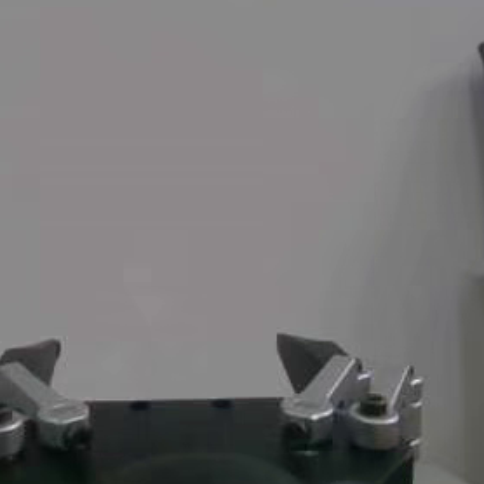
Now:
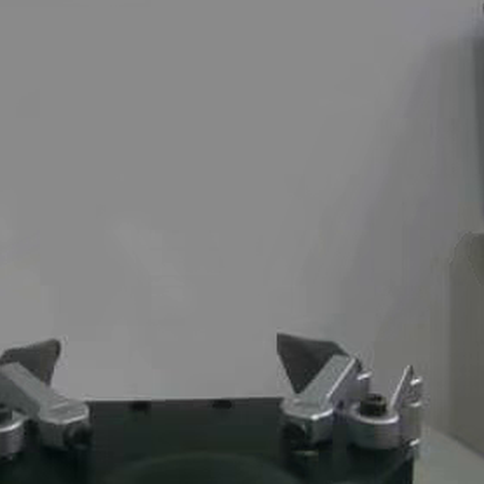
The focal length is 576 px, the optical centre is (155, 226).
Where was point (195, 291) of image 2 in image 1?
[205, 342]
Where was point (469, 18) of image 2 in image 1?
[465, 58]
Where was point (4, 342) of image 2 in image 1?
hidden
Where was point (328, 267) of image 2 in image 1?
[337, 312]
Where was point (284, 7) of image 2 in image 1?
[281, 57]
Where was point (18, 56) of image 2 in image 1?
[21, 116]
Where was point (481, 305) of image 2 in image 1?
out of view
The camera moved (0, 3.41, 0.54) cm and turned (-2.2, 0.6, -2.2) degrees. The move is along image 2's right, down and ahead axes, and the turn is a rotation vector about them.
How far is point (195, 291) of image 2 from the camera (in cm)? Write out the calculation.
Same point in image 1: (205, 342)
Lens distortion: small
Corrected for the turn = (205, 342) rotated by (2.2, -0.6, 2.2) degrees = (195, 321)
Disparity in y = 321 - 291 = 30 px
Pixels from centre = 321 - 226 = 95 px
Depth = (focal length · move down - pixels from centre · move ahead) / disparity = (576 · 3.41 - 95 · 0.54) / 30 = (1964.16 - 51.3) / 30 = 1912.86 / 30 = 63.8 cm
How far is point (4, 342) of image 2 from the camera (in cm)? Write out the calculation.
Same point in image 1: hidden, so can't triangulate
Depth ≈ 63.2 cm
